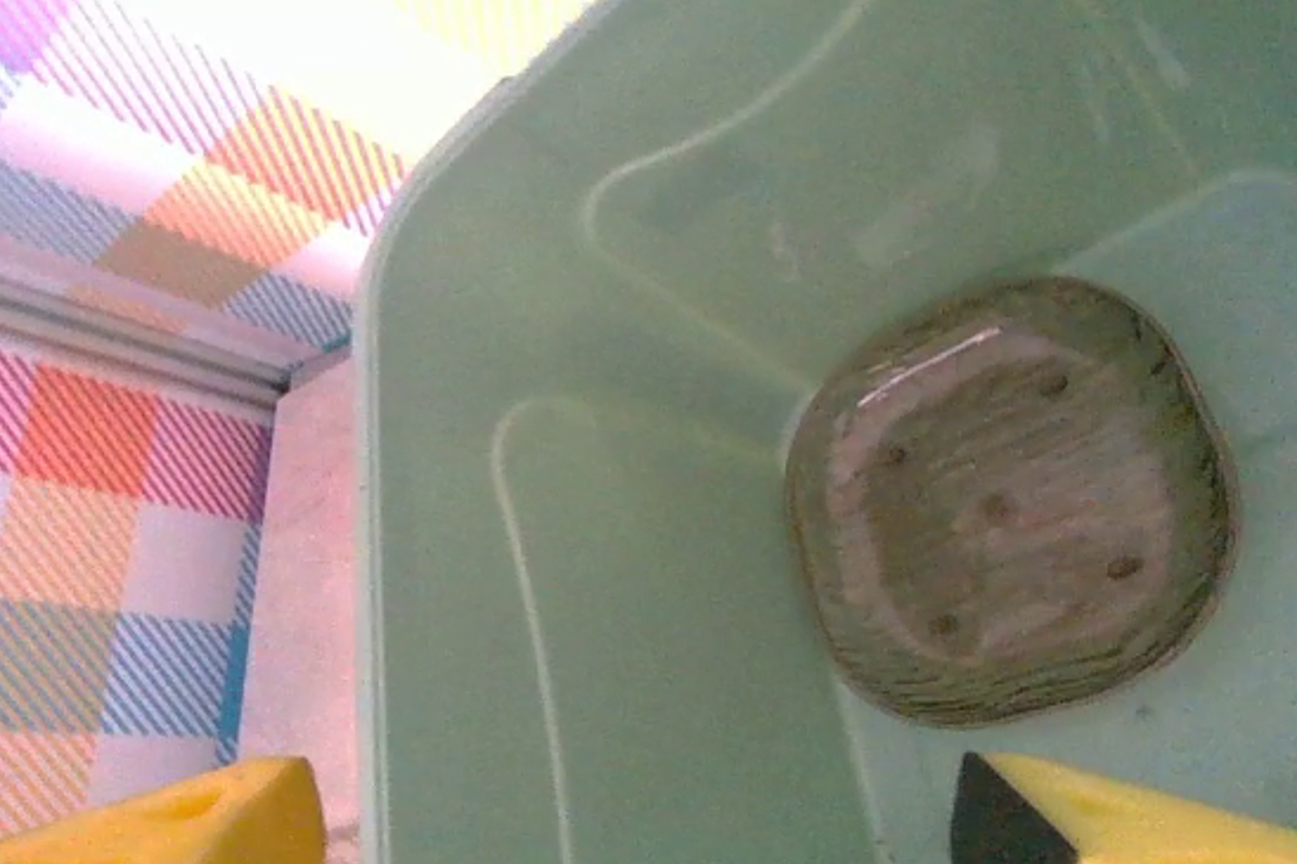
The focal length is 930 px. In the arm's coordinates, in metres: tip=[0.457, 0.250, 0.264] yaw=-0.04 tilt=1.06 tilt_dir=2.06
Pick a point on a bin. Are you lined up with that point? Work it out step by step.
Bin: pixel (564, 663)
Where the gripper would land, going straight down: (1221, 818)
Offset right in the image ≈ -0.128 m
Offset up in the image ≈ 0.043 m
Image right, in the arm's axes = (cos(yaw), sin(yaw)) = (cos(-0.04), sin(-0.04)) = (0.999, -0.040)
Image up, in the arm's axes = (-sin(yaw), cos(yaw)) = (0.040, 0.999)
Move = offset right × image right + offset up × image up = -0.128 × (0.999, -0.040) + 0.043 × (0.040, 0.999) = (-0.126, 0.048) m
New position = tip + move = (0.457, 0.250) + (-0.126, 0.048) = (0.331, 0.298) m
Length of the move = √((-0.126)² + 0.048²) = 0.135 m
Lined up (within 0.02 m)? 0.135 ≥ 0.02, so no
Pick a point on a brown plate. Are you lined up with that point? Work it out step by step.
Brown plate: pixel (1009, 503)
Where the gripper would land, going straight down: (1221, 818)
Offset right in the image ≈ -0.040 m
Offset up in the image ≈ 0.102 m
Image right, in the arm's axes = (cos(yaw), sin(yaw)) = (cos(-0.04), sin(-0.04)) = (0.999, -0.040)
Image up, in the arm's axes = (-sin(yaw), cos(yaw)) = (0.040, 0.999)
Move = offset right × image right + offset up × image up = -0.040 × (0.999, -0.040) + 0.102 × (0.040, 0.999) = (-0.036, 0.103) m
New position = tip + move = (0.457, 0.250) + (-0.036, 0.103) = (0.421, 0.353) m
Length of the move = √((-0.036)² + 0.103²) = 0.109 m
Lined up (within 0.02 m)? 0.109 ≥ 0.02, so no
